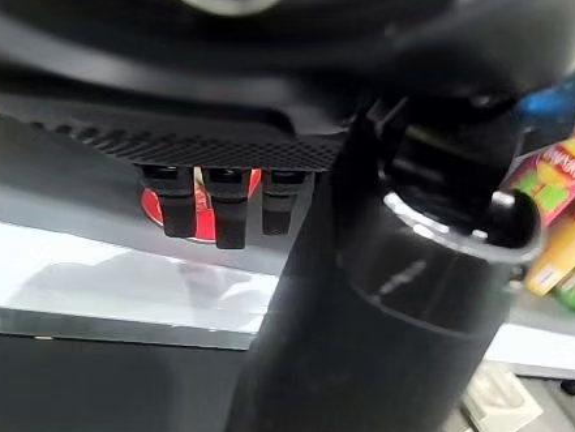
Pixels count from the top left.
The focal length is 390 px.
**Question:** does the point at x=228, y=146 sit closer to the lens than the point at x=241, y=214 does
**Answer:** Yes

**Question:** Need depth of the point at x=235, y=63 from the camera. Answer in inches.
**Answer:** 2.0 inches

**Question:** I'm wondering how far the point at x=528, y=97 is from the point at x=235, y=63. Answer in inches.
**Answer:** 1.6 inches

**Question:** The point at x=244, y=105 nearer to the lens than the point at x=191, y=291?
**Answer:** Yes

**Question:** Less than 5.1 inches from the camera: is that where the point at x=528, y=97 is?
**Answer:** Yes

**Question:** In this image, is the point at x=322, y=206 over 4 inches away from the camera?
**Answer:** No

